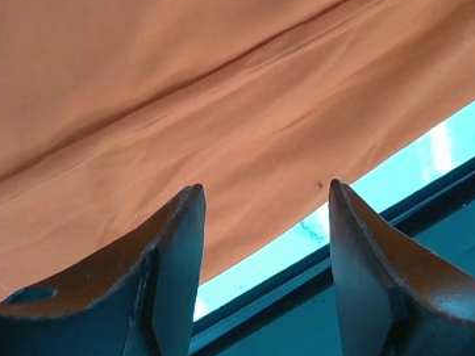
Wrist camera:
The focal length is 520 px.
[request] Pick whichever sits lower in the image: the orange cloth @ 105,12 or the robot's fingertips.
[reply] The robot's fingertips.
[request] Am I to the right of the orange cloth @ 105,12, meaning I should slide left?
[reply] yes
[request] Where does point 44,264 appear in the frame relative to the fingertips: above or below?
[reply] Below.
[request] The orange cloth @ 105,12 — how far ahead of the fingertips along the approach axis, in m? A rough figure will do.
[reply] About 0.08 m.
